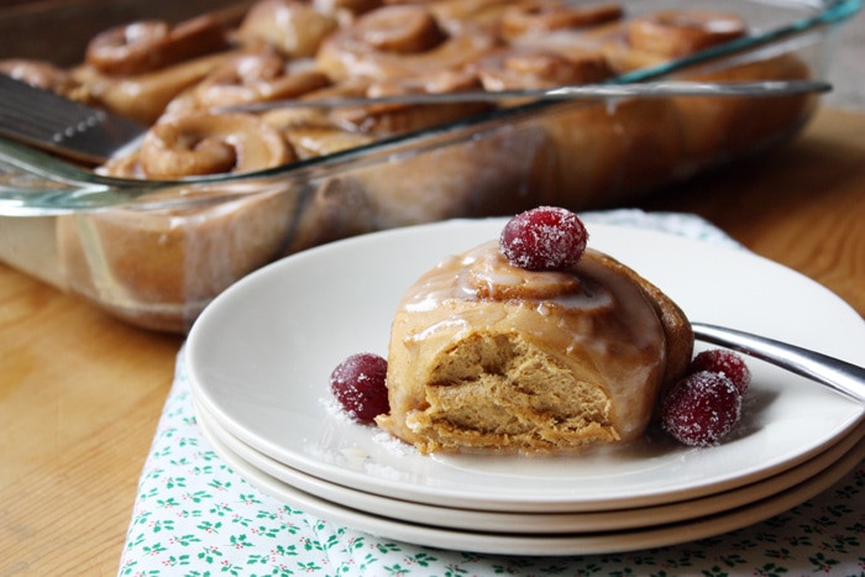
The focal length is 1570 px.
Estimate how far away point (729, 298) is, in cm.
41.4
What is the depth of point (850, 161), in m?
0.635
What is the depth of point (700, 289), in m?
0.423
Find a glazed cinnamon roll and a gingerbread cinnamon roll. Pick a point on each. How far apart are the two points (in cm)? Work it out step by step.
Glazed cinnamon roll: at (529, 355), depth ≈ 35.0 cm
Gingerbread cinnamon roll: at (203, 147), depth ≈ 49.0 cm
Difference in the image plane ≈ 11.0 cm
Depth difference = 49.0 - 35.0 = 14.0 cm
Total distance = √(difference in the image plane² + depth difference²) = √(11.0² + 14.0²) = 17.8 cm
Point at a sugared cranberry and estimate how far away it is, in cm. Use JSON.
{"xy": [544, 239], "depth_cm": 35.8}
